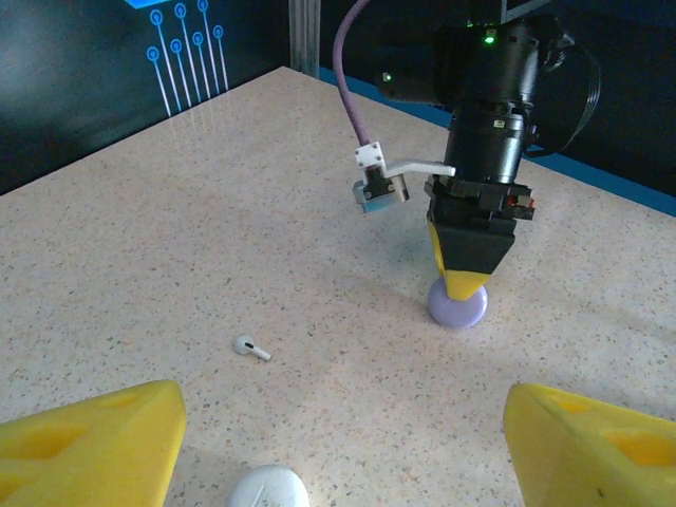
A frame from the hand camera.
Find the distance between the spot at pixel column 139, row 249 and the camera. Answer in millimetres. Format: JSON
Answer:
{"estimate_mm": 408}
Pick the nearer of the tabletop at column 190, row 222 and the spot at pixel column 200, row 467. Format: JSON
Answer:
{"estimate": "spot at pixel column 200, row 467"}
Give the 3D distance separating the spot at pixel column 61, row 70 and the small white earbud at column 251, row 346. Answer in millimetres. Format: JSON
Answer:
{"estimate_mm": 384}
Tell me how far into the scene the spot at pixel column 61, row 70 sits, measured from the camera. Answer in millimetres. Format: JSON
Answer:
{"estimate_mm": 450}
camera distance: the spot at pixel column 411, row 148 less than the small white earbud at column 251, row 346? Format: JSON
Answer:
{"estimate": false}
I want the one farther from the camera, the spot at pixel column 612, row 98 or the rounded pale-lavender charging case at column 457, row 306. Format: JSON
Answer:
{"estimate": "spot at pixel column 612, row 98"}
